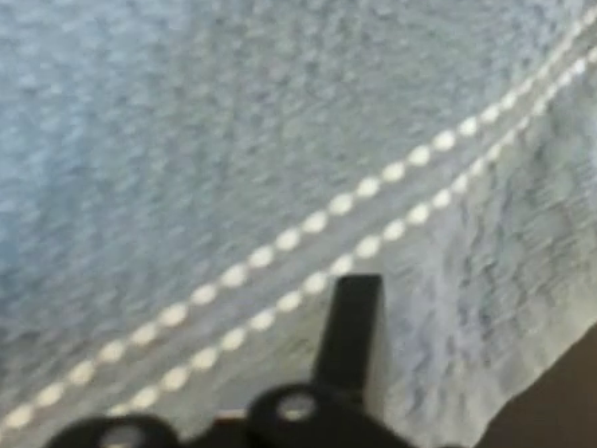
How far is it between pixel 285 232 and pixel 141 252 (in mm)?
25

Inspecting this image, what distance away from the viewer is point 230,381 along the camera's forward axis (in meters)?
0.171

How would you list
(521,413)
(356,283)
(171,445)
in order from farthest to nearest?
(521,413)
(356,283)
(171,445)

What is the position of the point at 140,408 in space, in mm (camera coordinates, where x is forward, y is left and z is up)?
(167, 25, -30)

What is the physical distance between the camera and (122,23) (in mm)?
157

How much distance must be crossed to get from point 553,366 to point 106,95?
0.401ft

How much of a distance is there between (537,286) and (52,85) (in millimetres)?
104

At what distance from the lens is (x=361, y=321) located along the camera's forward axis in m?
0.140

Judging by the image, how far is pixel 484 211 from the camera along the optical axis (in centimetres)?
19.4

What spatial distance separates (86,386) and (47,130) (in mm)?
41

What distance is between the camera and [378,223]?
0.180 metres

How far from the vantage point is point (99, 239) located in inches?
6.40

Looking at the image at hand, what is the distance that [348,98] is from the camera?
17.8 centimetres

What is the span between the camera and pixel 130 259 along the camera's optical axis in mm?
165

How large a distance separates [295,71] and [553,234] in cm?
6.8

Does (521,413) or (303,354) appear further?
(521,413)

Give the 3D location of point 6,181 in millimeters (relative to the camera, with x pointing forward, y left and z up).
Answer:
(155, 42, 6)

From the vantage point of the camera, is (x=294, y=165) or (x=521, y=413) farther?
(x=521, y=413)

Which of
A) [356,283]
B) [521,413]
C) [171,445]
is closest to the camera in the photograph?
[171,445]

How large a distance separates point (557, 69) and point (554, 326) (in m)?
0.055

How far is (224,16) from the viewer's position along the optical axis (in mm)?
164

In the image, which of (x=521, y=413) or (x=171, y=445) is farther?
(x=521, y=413)

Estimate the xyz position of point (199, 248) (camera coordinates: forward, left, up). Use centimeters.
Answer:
(16.9, 1.6, -0.4)
